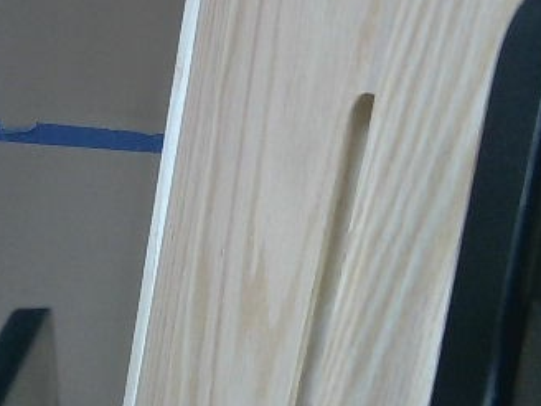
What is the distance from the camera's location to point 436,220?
201 millimetres

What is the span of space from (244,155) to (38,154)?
0.106m

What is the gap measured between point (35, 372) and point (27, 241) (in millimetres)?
238

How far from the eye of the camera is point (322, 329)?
25.3 centimetres

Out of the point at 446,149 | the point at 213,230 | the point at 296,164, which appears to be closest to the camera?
the point at 446,149

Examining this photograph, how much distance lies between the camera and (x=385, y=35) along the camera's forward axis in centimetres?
22.3

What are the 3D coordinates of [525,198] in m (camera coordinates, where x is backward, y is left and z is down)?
(-0.141, -0.045, -0.001)

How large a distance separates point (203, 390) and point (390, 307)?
0.133 meters

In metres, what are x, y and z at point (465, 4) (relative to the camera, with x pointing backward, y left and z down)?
(-0.194, -0.049, -0.050)

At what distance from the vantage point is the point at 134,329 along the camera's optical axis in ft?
1.302

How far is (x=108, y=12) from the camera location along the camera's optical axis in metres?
0.340

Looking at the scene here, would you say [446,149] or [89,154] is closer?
[446,149]

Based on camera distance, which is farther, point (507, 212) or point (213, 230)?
point (213, 230)

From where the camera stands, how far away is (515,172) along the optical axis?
14.2 centimetres

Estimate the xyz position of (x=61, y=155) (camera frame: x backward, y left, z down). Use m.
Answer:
(-0.351, 0.096, -0.022)

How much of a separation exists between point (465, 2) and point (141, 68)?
0.196 m

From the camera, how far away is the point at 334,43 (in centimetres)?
24.7

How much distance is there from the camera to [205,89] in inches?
13.11

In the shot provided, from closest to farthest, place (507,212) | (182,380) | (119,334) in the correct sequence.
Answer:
(507,212)
(182,380)
(119,334)

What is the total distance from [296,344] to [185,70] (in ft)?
0.486

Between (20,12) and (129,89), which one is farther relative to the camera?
(129,89)

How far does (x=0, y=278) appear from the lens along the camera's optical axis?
0.355m

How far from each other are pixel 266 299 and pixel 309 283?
2.9 cm
